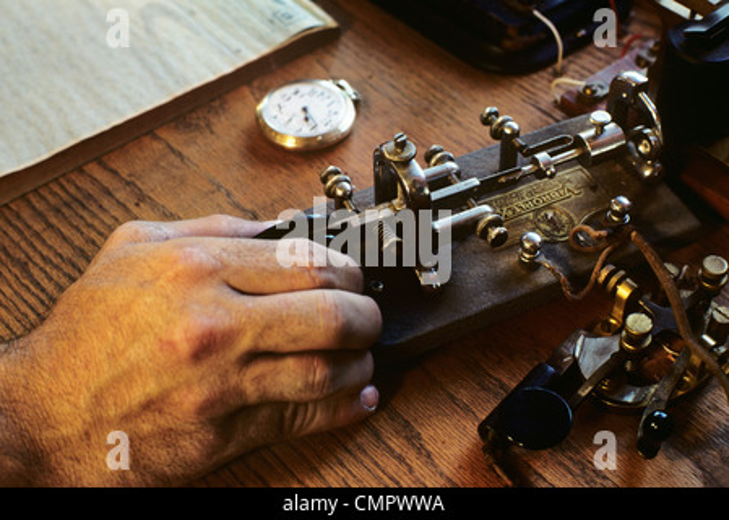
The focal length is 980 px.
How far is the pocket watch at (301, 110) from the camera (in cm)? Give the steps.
Endpoints: (255, 114), (357, 114)
Real size ≈ 5.1 cm
Size in pixels = 357 - 255 = 102 px
Distance from the camera = focal length × real size / size in pixels = 980 × 5.1 / 102 = 49.0 cm
